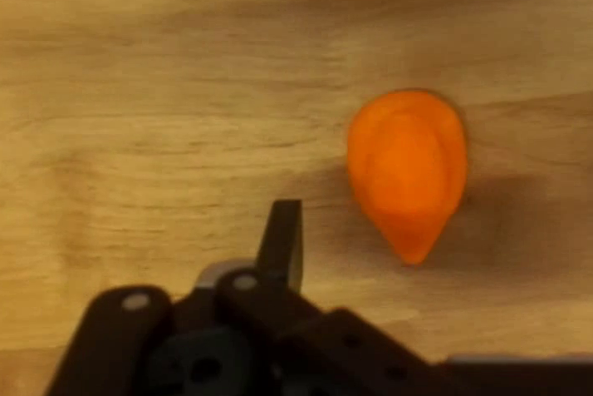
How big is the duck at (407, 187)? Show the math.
Real span ≈ 5.5 cm
Edges: (407, 90), (407, 264)
Apparent span = 264 - 90 = 174 px
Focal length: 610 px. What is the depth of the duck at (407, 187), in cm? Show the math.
Distance = focal length * real span / apparent span = 610 * 5.5 / 174 = 19.3 cm
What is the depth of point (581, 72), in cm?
19.1
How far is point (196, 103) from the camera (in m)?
0.205
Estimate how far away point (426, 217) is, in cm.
18.3
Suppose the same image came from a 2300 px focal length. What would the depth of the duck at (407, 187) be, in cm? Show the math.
Distance = focal length * real span / apparent span = 2300 * 5.5 / 174 = 72.7 cm
